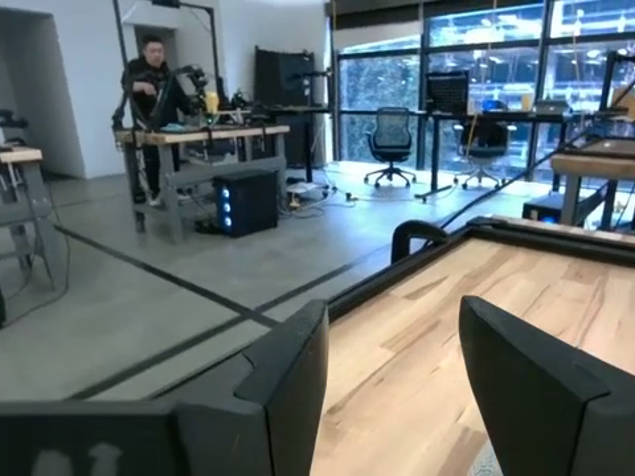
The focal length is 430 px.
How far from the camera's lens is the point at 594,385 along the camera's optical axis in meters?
0.058

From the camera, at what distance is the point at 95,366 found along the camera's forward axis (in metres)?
1.703

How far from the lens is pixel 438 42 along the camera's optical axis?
14.405 ft

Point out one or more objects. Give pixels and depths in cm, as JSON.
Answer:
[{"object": "person", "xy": [154, 99], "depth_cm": 306.0}]

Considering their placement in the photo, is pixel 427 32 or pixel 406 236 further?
pixel 427 32

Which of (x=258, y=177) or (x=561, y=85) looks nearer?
(x=258, y=177)

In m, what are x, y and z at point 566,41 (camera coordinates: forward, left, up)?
(3.692, -2.258, 1.781)

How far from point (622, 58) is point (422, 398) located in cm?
341.6

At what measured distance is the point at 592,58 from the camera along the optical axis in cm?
358.9

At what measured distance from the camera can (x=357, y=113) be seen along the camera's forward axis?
487.5 centimetres

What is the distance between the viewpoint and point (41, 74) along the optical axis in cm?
441.4

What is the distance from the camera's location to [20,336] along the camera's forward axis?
6.361 feet

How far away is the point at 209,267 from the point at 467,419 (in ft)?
7.951

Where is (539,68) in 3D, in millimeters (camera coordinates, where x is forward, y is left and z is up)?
(3866, -2087, 1602)

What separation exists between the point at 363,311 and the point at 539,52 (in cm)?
428.9

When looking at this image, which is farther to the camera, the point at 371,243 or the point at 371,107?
the point at 371,107

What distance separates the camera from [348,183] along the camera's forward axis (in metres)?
4.672

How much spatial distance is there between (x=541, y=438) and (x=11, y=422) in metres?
0.069
